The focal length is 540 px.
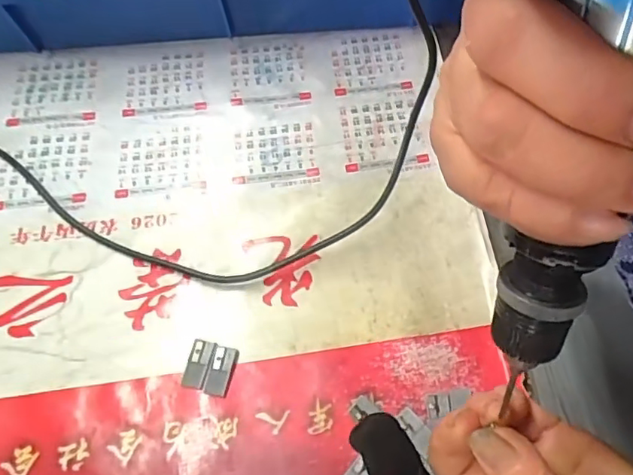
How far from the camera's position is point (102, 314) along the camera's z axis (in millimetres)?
370

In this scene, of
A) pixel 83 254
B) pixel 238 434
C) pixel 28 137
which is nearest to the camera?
pixel 238 434

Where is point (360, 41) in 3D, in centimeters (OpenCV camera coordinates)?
(4.0, -16.7, 44.7)

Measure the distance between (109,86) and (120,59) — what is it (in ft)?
0.090

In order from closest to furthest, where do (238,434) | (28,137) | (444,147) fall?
1. (444,147)
2. (238,434)
3. (28,137)

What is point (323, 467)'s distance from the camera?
0.320m

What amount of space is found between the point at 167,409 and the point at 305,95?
0.797ft

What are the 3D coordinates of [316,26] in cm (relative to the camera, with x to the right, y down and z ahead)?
(0.2, -17.8, 44.9)

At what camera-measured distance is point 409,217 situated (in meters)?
0.378

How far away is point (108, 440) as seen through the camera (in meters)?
0.340

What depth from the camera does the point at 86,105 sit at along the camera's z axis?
17.52 inches

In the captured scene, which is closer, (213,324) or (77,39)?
(213,324)

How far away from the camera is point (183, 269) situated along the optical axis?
374mm

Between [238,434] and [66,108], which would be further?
[66,108]

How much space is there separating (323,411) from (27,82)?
346 mm

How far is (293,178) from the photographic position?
15.80 inches

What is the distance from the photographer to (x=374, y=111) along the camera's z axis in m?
0.419

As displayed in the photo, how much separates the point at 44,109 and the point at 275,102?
0.174 metres

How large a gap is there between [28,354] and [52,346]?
1.3 centimetres

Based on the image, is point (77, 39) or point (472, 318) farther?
point (77, 39)

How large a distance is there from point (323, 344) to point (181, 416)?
91 mm

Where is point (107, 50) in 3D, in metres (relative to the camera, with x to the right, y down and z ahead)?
(-0.166, -0.154, 0.461)

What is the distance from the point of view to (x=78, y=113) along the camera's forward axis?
441 mm
